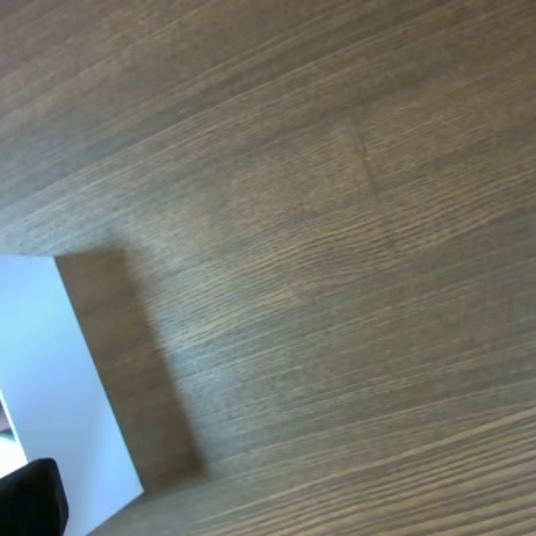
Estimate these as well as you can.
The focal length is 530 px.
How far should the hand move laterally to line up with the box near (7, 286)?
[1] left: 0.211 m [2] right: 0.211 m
1
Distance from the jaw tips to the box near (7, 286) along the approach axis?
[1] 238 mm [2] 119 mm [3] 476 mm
1
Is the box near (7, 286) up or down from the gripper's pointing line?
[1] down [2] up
1
